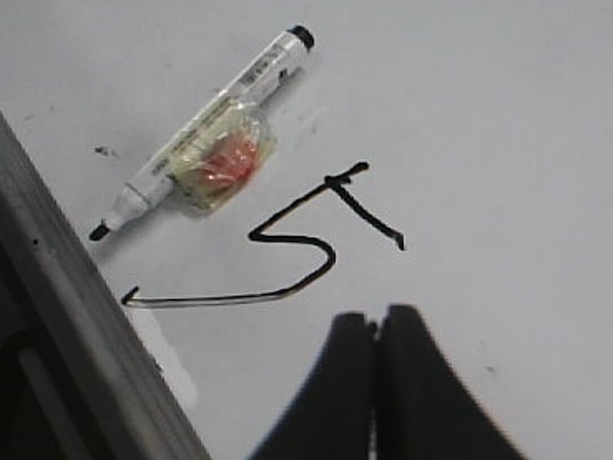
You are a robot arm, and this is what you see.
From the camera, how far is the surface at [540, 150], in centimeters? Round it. 34 cm
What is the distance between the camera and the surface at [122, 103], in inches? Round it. 16 in
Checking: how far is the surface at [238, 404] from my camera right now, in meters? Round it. 0.32 m
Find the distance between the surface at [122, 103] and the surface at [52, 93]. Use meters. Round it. 0.04 m
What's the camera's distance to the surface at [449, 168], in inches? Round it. 14 in
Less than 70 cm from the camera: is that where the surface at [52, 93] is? yep
